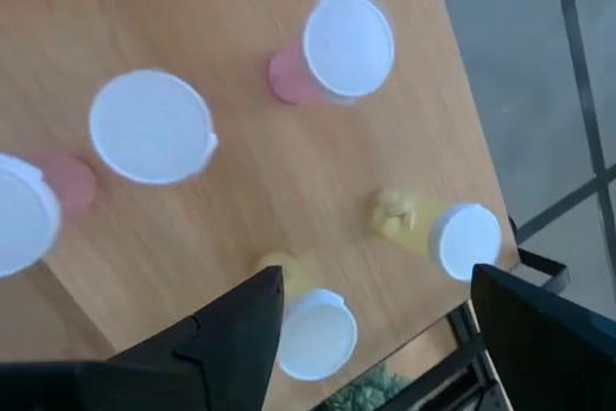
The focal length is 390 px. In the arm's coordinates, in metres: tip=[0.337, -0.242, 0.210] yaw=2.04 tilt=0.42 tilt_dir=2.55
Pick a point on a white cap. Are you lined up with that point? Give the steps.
White cap: pixel (11, 207)
Where the gripper would land: (314, 233)
Error right in the picture ≈ -0.087 m
Error up in the picture ≈ 0.024 m
Picture right, in the arm's axes = (cos(yaw), sin(yaw)) = (cos(2.04), sin(2.04)) = (-0.452, 0.892)
Picture up, in the arm's axes = (-sin(yaw), cos(yaw)) = (-0.892, -0.452)
Move = error right × picture right + error up × picture up = -0.087 × (-0.452, 0.892) + 0.024 × (-0.892, -0.452) = (0.018, -0.088) m
Target = tip + move = (0.337, -0.242) + (0.018, -0.088) = (0.355, -0.330) m
Length of the move = √(0.018² + (-0.088)²) = 0.090 m
Lined up (within 0.02 m)? 0.090 ≥ 0.02, so no
